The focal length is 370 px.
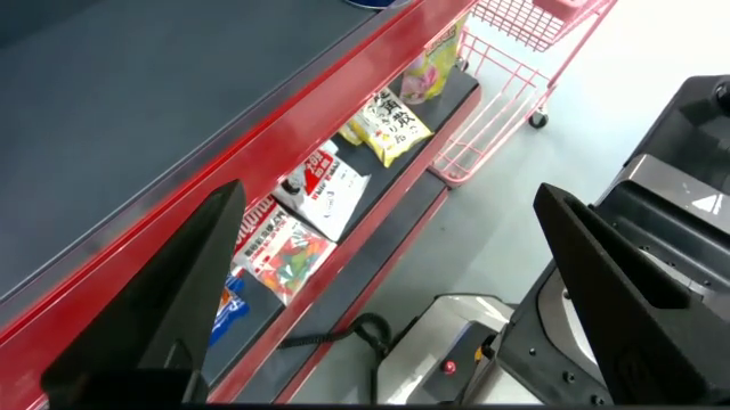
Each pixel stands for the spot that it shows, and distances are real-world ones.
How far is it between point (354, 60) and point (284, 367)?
2.792 ft

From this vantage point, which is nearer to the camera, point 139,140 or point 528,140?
point 139,140

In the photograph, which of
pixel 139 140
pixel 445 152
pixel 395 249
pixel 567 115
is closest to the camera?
pixel 139 140

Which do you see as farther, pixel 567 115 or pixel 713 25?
pixel 713 25

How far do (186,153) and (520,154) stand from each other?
1451mm

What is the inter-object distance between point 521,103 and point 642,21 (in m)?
1.007

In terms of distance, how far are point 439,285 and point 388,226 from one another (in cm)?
26.1

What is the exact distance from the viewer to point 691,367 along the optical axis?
6.9 centimetres

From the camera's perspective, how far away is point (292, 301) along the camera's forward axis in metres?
0.589

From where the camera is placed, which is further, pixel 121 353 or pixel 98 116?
pixel 98 116

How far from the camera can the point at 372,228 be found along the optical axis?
692 millimetres

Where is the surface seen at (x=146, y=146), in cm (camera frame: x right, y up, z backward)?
(-11.6, 3.4, -20.1)

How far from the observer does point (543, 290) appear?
346 millimetres

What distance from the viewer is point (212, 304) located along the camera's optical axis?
0.103m

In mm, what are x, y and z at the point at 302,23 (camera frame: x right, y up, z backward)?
(-41, 130, -257)

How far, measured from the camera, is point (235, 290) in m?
0.572

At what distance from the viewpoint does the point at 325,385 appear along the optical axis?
3.279ft

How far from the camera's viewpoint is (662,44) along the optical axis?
5.914 feet

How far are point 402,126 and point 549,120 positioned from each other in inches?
42.13

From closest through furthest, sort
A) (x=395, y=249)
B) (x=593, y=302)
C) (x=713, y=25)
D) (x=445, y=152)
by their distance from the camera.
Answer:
1. (x=593, y=302)
2. (x=395, y=249)
3. (x=445, y=152)
4. (x=713, y=25)

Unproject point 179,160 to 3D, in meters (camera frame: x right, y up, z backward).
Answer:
(-0.097, 0.027, -0.197)

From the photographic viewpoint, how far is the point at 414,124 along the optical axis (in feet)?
2.484

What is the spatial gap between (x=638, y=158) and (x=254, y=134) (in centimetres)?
42.0
